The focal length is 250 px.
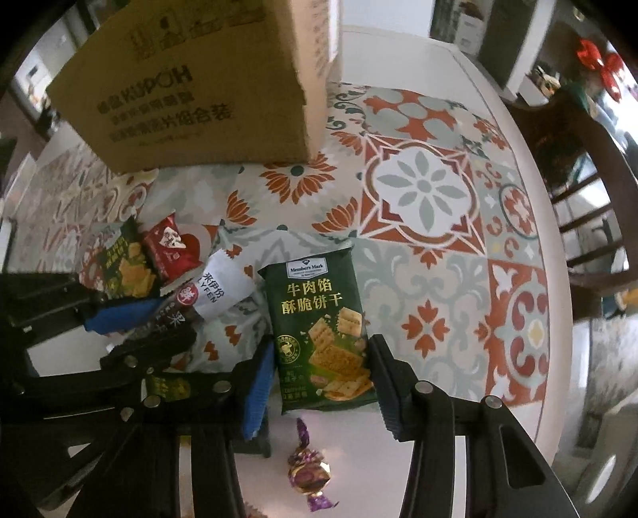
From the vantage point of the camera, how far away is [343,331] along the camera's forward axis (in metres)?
0.112

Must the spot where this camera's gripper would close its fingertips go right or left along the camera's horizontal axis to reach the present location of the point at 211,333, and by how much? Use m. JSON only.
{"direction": "left", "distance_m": 0.067}

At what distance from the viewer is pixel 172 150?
15.0 centimetres

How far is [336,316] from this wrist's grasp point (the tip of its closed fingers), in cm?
2.3

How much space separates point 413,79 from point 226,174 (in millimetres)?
238

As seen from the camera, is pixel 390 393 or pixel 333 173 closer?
pixel 390 393

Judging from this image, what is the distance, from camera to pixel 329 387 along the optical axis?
0.103 meters

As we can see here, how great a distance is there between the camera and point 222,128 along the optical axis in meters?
0.128

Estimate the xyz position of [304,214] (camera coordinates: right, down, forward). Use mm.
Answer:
(-11, -37, 151)

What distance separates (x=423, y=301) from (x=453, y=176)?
0.337 feet

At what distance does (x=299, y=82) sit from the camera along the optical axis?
9.3cm

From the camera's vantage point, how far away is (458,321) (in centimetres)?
12.6

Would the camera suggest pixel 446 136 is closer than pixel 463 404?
No

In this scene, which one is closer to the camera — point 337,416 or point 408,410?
point 408,410

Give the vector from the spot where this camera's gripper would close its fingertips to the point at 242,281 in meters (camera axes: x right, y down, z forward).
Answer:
(-0.047, -0.032, 0.005)

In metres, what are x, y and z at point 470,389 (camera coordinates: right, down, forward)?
(0.086, 0.067, 0.113)

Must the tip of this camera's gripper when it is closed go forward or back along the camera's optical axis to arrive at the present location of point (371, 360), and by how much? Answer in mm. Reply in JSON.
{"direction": "back", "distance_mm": 23}

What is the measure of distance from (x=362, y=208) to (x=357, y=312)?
0.069 meters

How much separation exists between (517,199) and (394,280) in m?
0.139

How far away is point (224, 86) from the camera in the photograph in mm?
95

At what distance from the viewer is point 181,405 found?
6.2cm

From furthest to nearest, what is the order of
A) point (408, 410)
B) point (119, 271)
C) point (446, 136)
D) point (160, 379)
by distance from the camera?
point (446, 136) > point (119, 271) > point (160, 379) > point (408, 410)

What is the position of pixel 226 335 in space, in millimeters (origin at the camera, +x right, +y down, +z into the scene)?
(-55, 35, 131)

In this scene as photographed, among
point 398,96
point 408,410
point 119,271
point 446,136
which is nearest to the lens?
point 408,410

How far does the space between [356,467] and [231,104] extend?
0.215 m

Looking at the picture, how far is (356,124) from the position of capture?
17.7 centimetres

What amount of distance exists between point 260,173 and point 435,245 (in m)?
0.130
